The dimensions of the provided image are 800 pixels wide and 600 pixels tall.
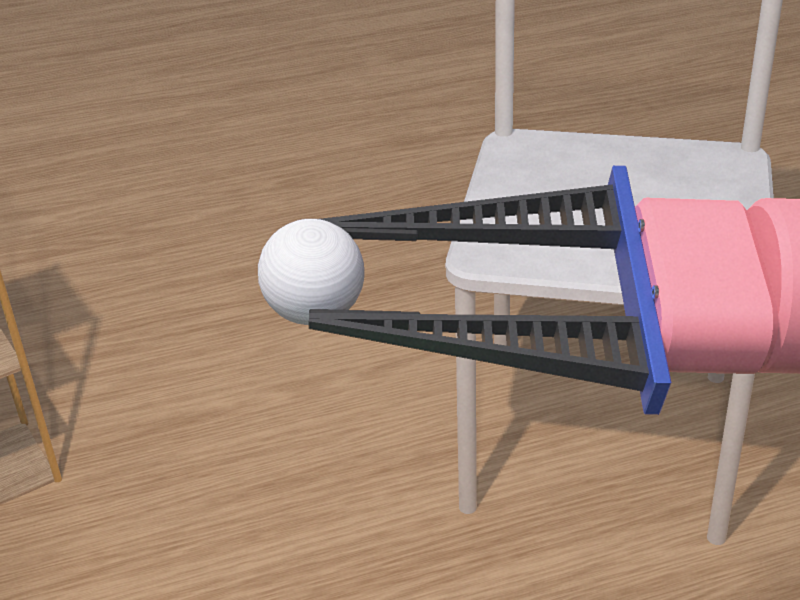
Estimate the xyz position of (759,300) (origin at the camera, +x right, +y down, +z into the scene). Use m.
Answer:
(0.128, 0.000, 0.423)

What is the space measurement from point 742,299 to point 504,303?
1653 millimetres

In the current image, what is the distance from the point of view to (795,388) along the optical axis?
2059mm

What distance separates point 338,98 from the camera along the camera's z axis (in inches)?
119.30

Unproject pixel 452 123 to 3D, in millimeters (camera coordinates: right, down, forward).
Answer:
(128, -431, 2895)

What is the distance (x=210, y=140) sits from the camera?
9.442ft

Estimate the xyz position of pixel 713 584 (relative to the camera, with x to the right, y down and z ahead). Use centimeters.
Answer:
(45.5, 41.3, 172.2)

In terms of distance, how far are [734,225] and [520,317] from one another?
9.2cm

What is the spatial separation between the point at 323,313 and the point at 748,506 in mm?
1557

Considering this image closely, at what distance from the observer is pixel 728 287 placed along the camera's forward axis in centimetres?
42.6

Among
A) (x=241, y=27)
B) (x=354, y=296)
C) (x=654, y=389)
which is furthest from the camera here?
(x=241, y=27)

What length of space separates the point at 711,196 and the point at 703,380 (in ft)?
1.584

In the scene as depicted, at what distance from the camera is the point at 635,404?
2043 mm

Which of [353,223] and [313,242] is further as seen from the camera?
[353,223]

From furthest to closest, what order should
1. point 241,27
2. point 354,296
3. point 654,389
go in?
point 241,27, point 354,296, point 654,389

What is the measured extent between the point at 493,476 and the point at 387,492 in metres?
0.174

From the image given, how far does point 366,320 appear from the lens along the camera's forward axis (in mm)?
427

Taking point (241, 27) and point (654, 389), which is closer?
point (654, 389)

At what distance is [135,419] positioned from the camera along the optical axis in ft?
6.782

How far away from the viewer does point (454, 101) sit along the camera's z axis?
2989 mm

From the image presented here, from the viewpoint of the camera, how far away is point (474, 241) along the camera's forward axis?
0.464 m

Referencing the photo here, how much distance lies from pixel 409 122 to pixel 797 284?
2529mm

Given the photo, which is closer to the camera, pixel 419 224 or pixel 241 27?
pixel 419 224
